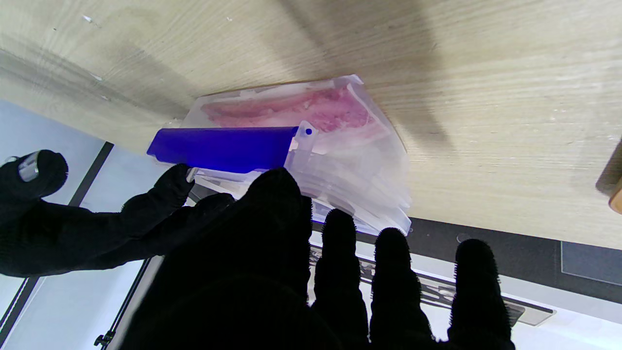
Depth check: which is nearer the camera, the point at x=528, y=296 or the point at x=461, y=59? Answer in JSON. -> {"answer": "point at x=461, y=59"}
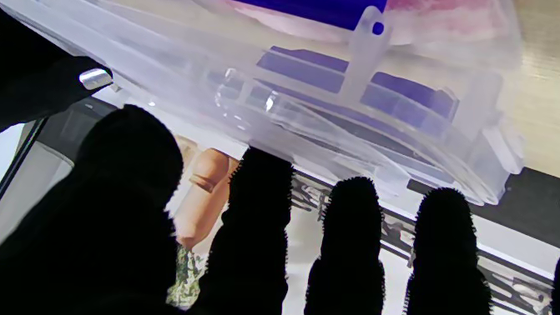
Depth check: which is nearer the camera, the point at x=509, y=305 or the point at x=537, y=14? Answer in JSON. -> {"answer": "point at x=537, y=14"}
